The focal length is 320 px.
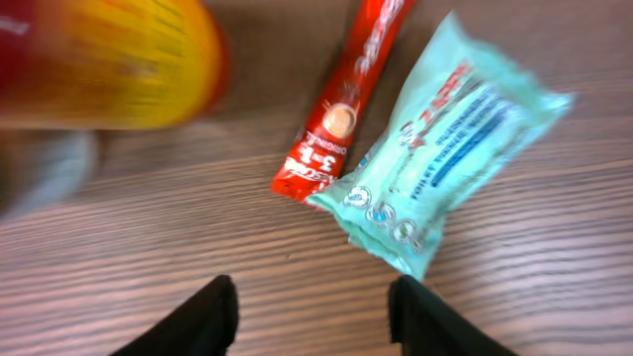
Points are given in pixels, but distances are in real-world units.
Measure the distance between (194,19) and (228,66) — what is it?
0.06 m

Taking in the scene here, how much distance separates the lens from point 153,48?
0.09m

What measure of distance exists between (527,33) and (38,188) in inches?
11.09

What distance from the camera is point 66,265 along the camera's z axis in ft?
0.62

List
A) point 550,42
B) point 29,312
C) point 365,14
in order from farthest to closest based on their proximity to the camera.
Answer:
point 29,312 → point 550,42 → point 365,14

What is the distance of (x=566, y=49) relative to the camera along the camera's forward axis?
17.5 cm

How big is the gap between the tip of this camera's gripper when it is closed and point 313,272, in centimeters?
10.6

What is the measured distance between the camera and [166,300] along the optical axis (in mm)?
198

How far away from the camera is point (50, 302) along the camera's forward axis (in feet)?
0.64

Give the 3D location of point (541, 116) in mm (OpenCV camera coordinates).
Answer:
(108, -30, 153)

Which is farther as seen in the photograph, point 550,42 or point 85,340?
point 85,340

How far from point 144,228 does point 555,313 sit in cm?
27.3

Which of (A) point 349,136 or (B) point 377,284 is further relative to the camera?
(B) point 377,284

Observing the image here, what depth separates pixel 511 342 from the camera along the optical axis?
0.727 feet

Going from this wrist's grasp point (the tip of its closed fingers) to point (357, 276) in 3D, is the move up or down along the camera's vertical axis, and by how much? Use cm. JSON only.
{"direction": "down", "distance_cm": 2.8}

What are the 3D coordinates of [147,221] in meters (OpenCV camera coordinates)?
(-0.098, 0.024, 0.185)

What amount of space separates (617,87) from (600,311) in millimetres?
150

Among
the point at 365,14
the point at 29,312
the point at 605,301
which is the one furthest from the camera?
the point at 605,301

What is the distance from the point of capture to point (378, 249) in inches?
6.54

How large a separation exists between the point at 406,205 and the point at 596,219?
0.14 m

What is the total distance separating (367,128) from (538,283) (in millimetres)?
157

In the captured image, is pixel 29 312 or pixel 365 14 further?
pixel 29 312

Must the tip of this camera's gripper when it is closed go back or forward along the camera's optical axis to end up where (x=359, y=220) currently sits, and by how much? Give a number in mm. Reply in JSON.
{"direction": "forward", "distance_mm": 63}

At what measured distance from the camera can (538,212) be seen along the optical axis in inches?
7.78

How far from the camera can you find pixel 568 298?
0.706 ft

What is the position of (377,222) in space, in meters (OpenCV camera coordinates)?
(0.029, 0.021, 0.158)

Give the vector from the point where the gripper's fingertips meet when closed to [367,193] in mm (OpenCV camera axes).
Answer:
(25, -27, 58)
